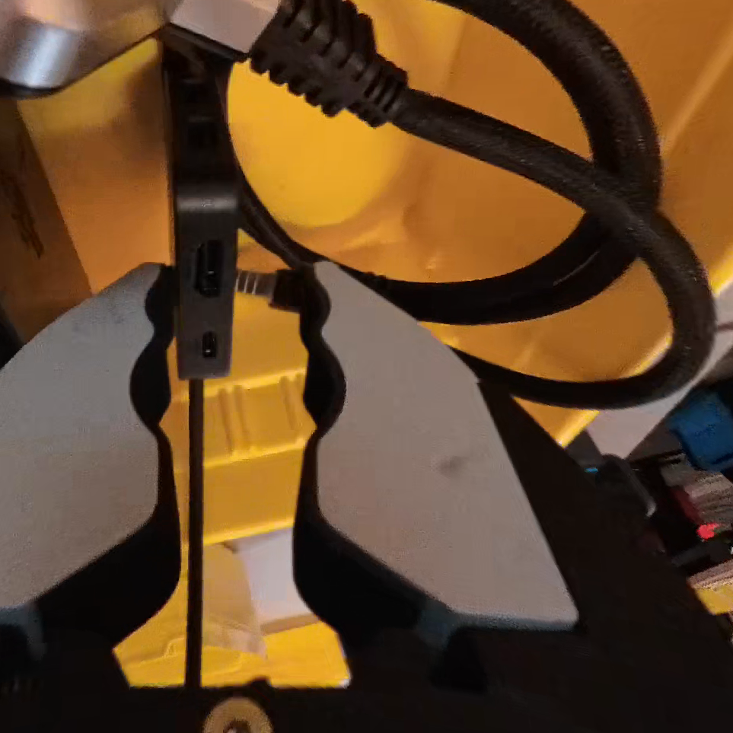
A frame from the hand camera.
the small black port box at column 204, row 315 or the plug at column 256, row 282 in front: the small black port box
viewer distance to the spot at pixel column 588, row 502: 3 in
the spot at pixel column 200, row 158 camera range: 4 in
